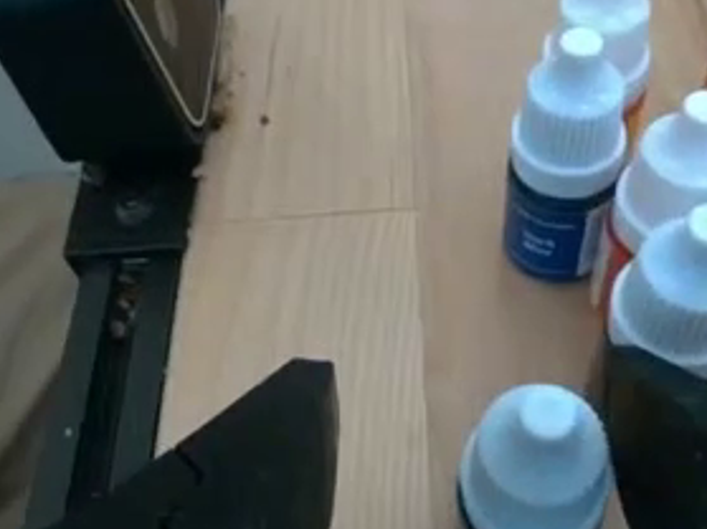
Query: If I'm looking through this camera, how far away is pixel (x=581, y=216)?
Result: 0.130 m.
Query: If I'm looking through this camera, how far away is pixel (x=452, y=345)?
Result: 0.143 m.
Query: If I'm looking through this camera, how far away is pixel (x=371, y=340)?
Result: 0.145 m.
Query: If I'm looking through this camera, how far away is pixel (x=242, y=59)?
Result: 0.191 m.
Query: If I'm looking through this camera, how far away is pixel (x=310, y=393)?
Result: 0.090 m.
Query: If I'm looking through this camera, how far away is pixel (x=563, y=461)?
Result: 0.094 m.
